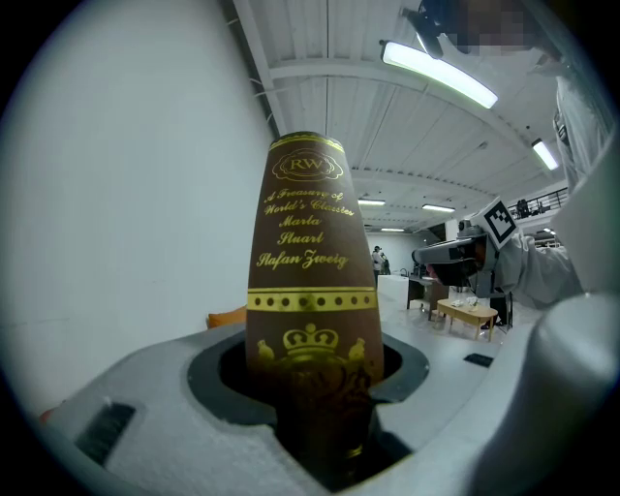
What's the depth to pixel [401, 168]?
218.9 centimeters
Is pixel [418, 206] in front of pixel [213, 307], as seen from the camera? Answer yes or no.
No
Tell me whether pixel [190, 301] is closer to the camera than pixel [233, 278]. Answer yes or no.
Yes
